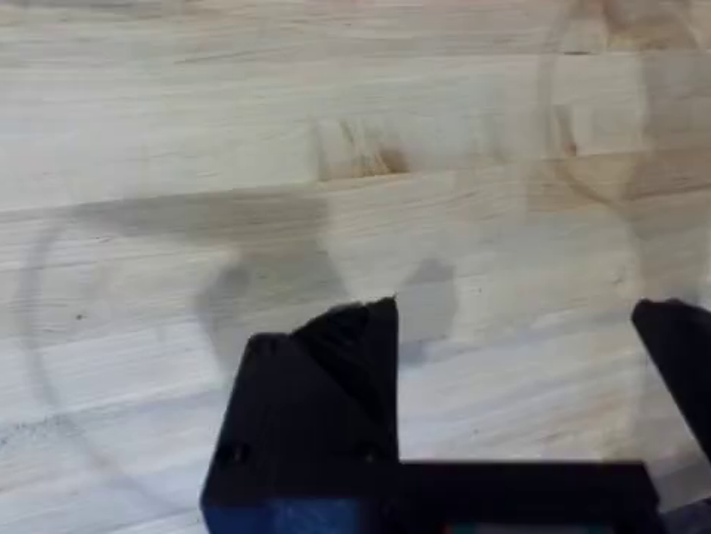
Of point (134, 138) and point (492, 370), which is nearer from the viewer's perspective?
point (134, 138)

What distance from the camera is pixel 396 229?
17.16 inches

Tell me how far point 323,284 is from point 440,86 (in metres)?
0.188

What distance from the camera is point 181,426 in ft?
1.315

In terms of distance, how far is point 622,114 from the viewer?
0.487m

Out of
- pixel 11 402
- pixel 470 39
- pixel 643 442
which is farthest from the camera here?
pixel 643 442

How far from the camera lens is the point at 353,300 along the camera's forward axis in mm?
428

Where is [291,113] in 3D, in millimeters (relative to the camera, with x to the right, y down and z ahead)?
(-48, -115, 412)

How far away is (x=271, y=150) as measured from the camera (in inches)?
16.14

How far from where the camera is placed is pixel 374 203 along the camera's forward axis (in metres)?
0.430

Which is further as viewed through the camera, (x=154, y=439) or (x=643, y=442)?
(x=643, y=442)

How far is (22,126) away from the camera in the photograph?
37.1 centimetres

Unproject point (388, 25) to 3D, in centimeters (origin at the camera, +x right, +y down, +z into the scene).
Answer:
(2.7, -19.1, 42.9)

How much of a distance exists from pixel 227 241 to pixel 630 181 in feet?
1.206

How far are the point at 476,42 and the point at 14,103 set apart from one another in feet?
1.123

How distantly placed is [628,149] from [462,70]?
0.180 m

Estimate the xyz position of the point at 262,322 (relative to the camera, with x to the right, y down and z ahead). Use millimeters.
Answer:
(-69, 42, 412)

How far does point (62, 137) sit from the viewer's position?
0.376 meters

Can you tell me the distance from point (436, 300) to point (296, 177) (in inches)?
5.93

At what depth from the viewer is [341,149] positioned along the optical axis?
16.64 inches

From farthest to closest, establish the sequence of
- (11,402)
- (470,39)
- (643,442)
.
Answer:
1. (643,442)
2. (470,39)
3. (11,402)

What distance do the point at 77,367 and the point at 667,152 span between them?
534 mm

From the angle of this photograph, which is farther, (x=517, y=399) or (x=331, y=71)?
(x=517, y=399)
